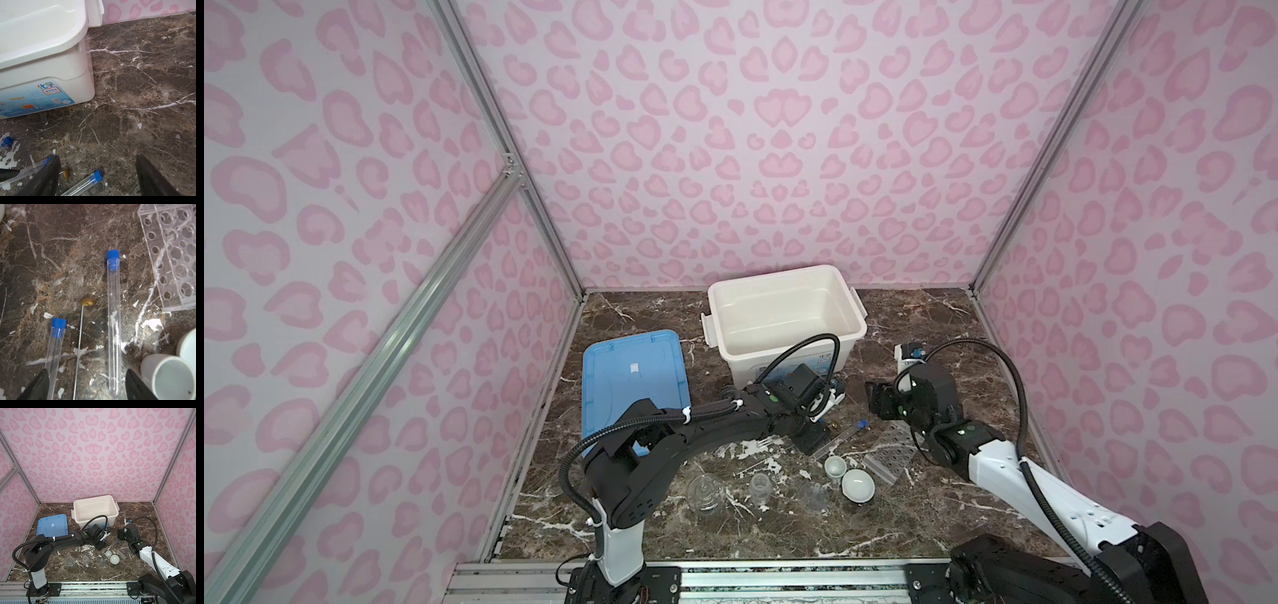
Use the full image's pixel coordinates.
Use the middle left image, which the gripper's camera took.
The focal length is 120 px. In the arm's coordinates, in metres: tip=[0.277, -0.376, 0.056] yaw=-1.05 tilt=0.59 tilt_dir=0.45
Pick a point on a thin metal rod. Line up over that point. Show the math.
Thin metal rod: pixel (79, 342)
Going straight down, the gripper lands at: (83, 358)
Gap right in the picture ≈ -0.005 m
Gap up in the picture ≈ 0.019 m
Picture right, in the arm's axes = (cos(yaw), sin(yaw)) = (cos(-1.05), sin(-1.05)) = (0.498, -0.867)
Picture up, in the arm's axes = (-sin(yaw), cos(yaw)) = (0.867, 0.498)
Move = gap right · picture right + gap up · picture up = -0.005 · (0.498, -0.867) + 0.019 · (0.867, 0.498) = (0.014, 0.014) m
New position = tip + move = (0.277, -0.376) + (0.014, 0.014) = (0.291, -0.362) m
Length of the move = √(0.014² + 0.014²) = 0.01980 m
Lined up already (within 0.02 m)? 0.01980 < 0.02, so yes
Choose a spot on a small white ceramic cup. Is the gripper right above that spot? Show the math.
Small white ceramic cup: pixel (168, 382)
Going straight down, the gripper lands at: (83, 358)
Gap right in the picture ≈ 0.090 m
Gap up in the picture ≈ -0.019 m
Picture right, in the arm's axes = (cos(yaw), sin(yaw)) = (cos(-1.05), sin(-1.05)) = (0.498, -0.867)
Picture up, in the arm's axes = (-sin(yaw), cos(yaw)) = (0.867, 0.498)
Move = gap right · picture right + gap up · picture up = 0.090 · (0.498, -0.867) + (-0.019) · (0.867, 0.498) = (0.028, -0.087) m
New position = tip + move = (0.277, -0.376) + (0.028, -0.087) = (0.305, -0.463) m
Length of the move = √(0.028² + (-0.087)²) = 0.091 m
Lined up (within 0.02 m)? 0.091 ≥ 0.02, so no
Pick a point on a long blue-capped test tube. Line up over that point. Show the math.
Long blue-capped test tube: pixel (113, 322)
Going straight down, the gripper lands at: (83, 358)
Gap right in the picture ≈ 0.037 m
Gap up in the picture ≈ 0.041 m
Picture right, in the arm's axes = (cos(yaw), sin(yaw)) = (cos(-1.05), sin(-1.05)) = (0.498, -0.867)
Picture up, in the arm's axes = (-sin(yaw), cos(yaw)) = (0.867, 0.498)
Move = gap right · picture right + gap up · picture up = 0.037 · (0.498, -0.867) + 0.041 · (0.867, 0.498) = (0.054, -0.012) m
New position = tip + move = (0.277, -0.376) + (0.054, -0.012) = (0.331, -0.388) m
Length of the move = √(0.054² + (-0.012)²) = 0.055 m
Lined up already (within 0.02 m)? 0.055 ≥ 0.02, so no
